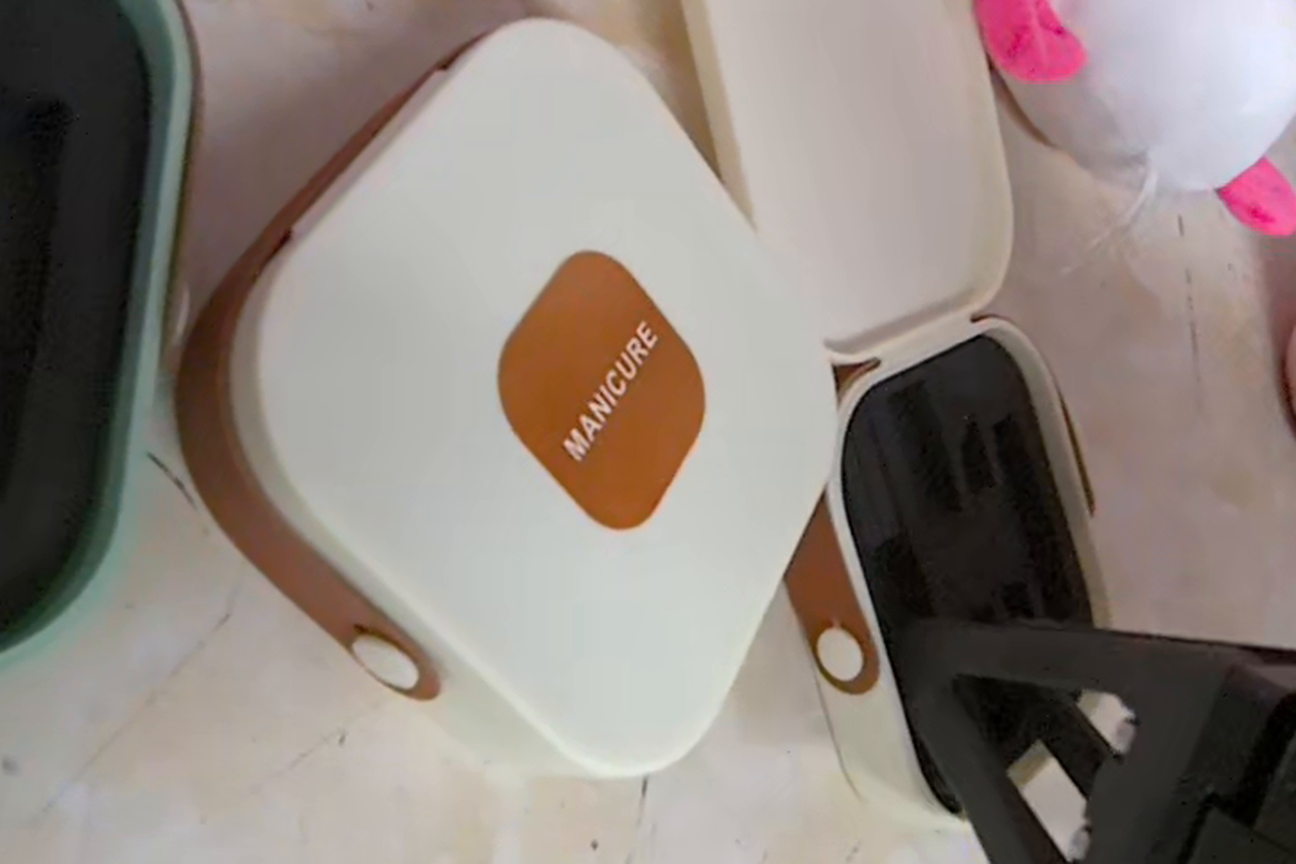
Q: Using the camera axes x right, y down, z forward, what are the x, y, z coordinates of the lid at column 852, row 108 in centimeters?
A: (3.8, -8.3, 30.6)
